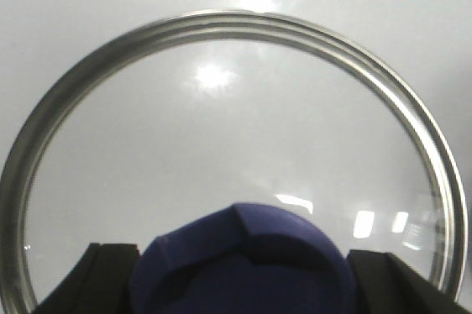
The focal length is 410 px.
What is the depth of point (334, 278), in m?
0.09
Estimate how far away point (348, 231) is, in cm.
27.8
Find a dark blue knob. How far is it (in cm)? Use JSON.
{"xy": [243, 297], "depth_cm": 9.7}
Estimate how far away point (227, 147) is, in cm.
29.0
